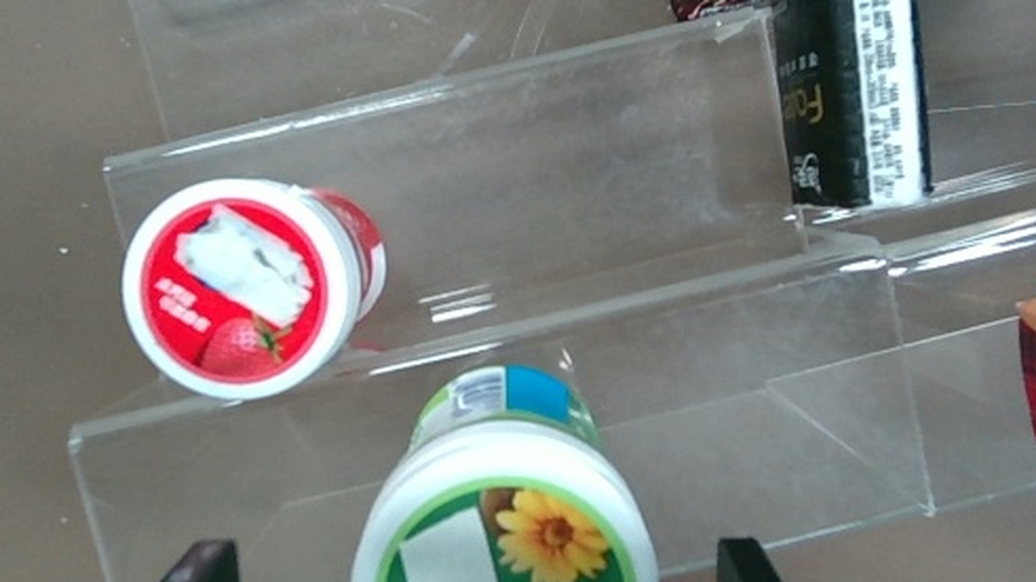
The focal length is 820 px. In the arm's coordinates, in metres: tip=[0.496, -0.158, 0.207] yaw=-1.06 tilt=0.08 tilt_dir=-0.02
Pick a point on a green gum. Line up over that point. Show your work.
Green gum: pixel (505, 578)
Going straight down, the gripper lands at: (482, 548)
Gap right in the picture ≈ 0.004 m
Gap up in the picture ≈ 0.000 m
Picture right, in the arm's axes = (cos(yaw), sin(yaw)) = (cos(-1.06), sin(-1.06)) = (0.489, -0.872)
Picture up, in the arm's axes = (-sin(yaw), cos(yaw)) = (0.872, 0.489)
Move = gap right × picture right + gap up × picture up = 0.004 × (0.489, -0.872) + 0.000 × (0.872, 0.489) = (0.002, -0.003) m
Target = tip + move = (0.496, -0.158) + (0.002, -0.003) = (0.498, -0.161) m
Length of the move = √(0.002² + (-0.003)²) = 0.004 m
Lined up already (within 0.02 m)? 0.004 < 0.02, so yes
